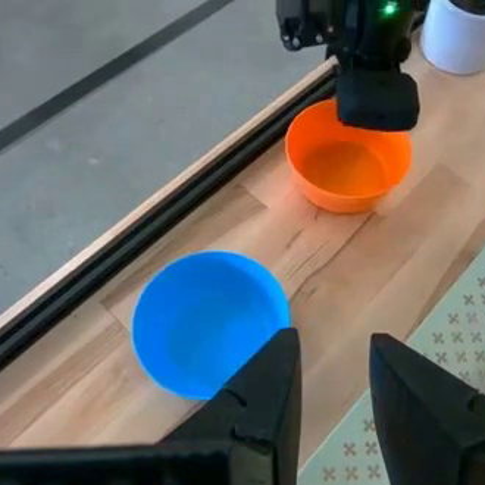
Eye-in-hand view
Q: fingertips to the top orange bowl at column 350, row 162, forward component along the tool axis only in centimeters?
A: roughly 40.4 centimeters
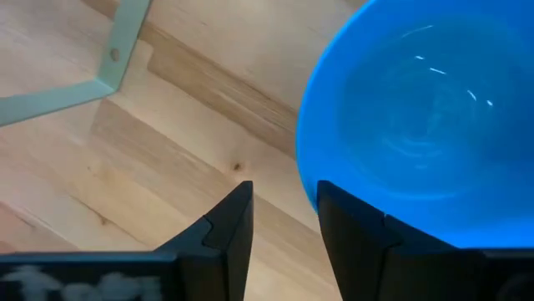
Q: fingertips to the blue bowl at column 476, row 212, forward component along the tool axis only in centimeters?
A: roughly 1.7 centimeters
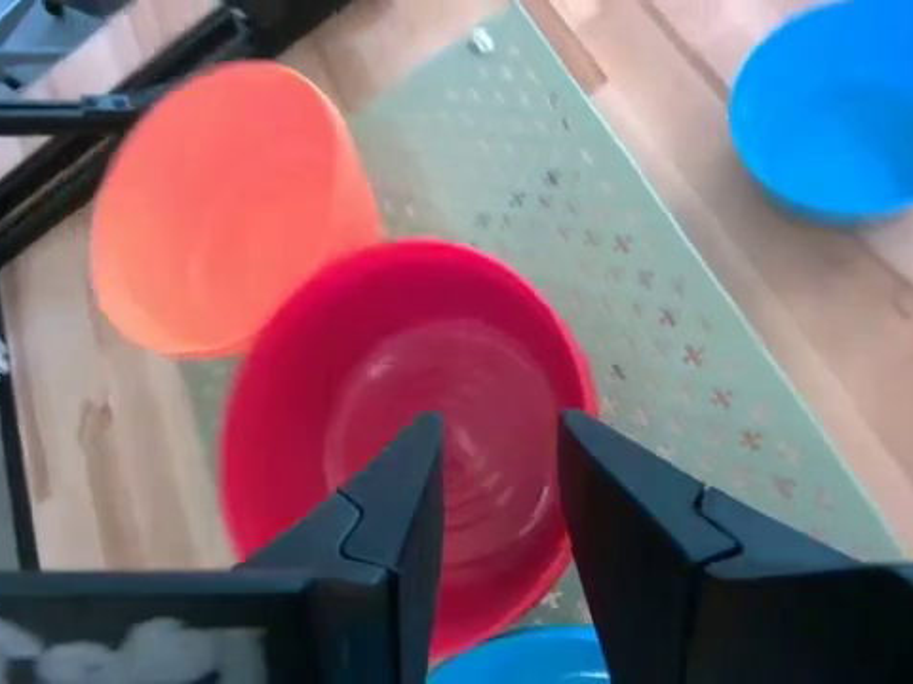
Q: fingertips to the red bowl at column 413, row 331, forward component along the tool axis only in centimeters?
A: roughly 12.1 centimeters
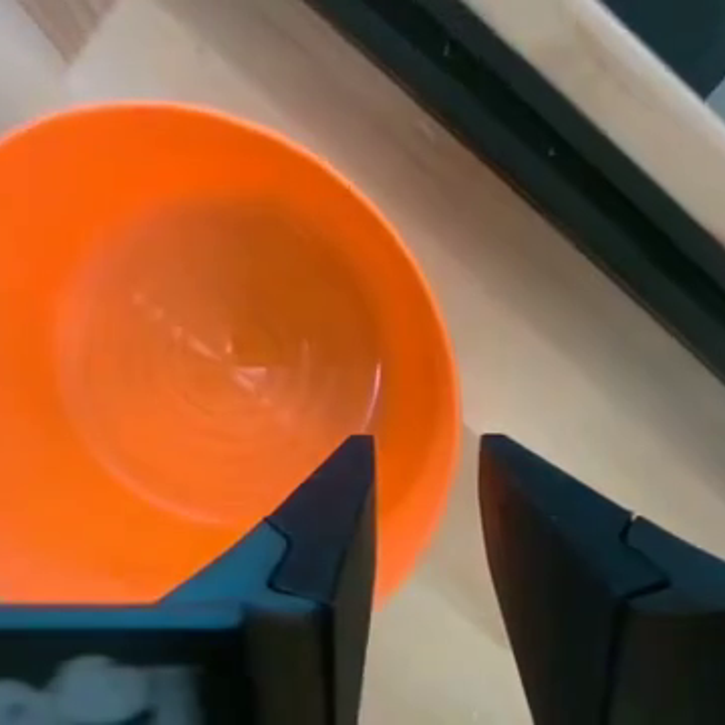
Q: fingertips to the orange bowl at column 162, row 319, forward component along the tool axis only in centimeters?
A: roughly 7.1 centimeters
